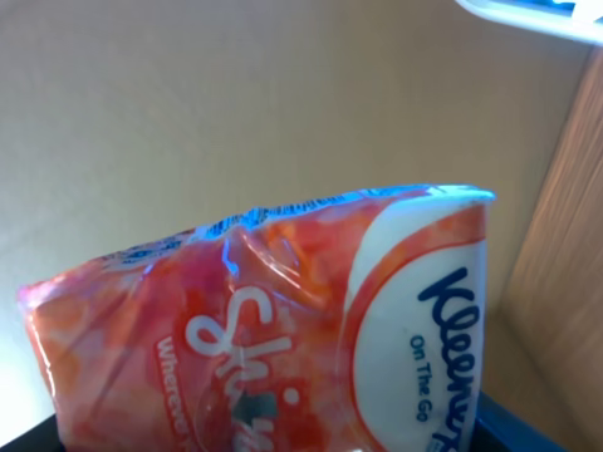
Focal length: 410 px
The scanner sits 4.5 in from the camera.
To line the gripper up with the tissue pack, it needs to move 0.1 in left.
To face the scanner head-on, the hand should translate 3.1 in right and 3.0 in up.
